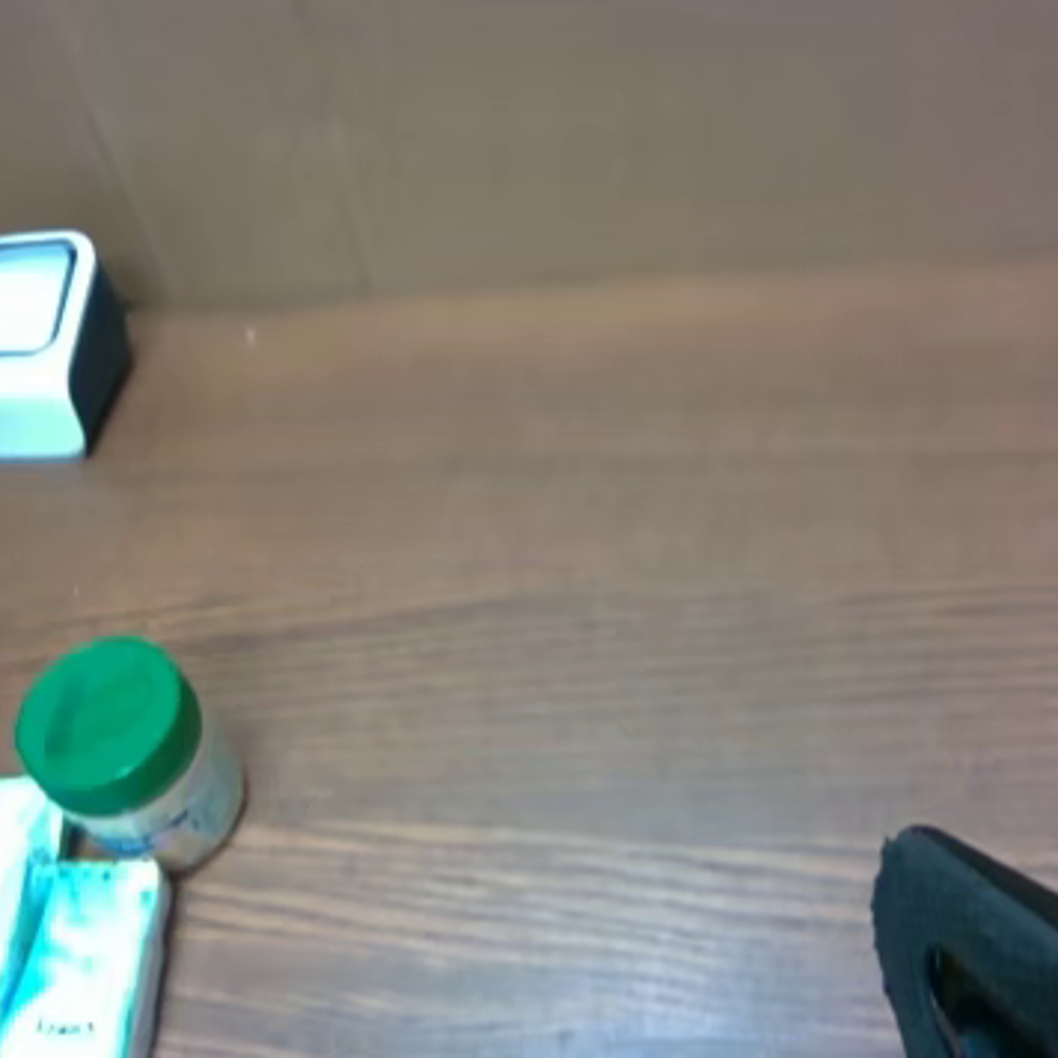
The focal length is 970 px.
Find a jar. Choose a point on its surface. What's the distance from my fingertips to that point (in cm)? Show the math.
Where the fingertips would meet: at (414, 873), depth ≈ 9.5 cm
Jar: at (132, 762), depth ≈ 34.5 cm
Forward = object depth - fingertip depth = 34.5 - 9.5 = 25.0 cm
Right of the fingertips ≈ -10.2 cm
Down from the fingertips ≈ 5.2 cm
Distance = sqrt(forward^2 + right^2 + down^2) = sqrt(25.0^2 + (-10.2)^2 + 5.2^2) = 27.5 cm
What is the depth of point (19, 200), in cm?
64.8
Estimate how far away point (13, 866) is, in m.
0.391
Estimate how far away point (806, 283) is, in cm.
58.8
